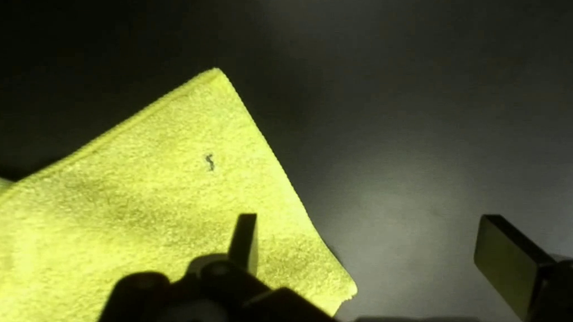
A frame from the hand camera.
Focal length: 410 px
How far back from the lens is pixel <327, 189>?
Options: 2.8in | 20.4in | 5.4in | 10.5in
10.5in
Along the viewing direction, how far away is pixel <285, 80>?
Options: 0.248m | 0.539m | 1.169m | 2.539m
0.248m
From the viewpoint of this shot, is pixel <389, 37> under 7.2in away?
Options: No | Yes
No
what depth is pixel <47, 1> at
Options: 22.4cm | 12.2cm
22.4cm
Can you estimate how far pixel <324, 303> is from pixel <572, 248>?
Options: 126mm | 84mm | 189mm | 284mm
189mm
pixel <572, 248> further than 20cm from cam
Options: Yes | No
Yes
